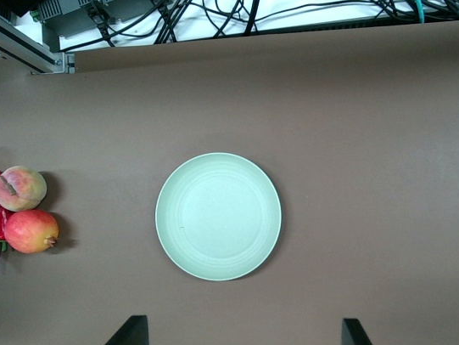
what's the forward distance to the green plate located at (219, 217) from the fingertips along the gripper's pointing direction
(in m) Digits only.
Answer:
0.438
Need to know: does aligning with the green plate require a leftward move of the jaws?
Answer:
yes
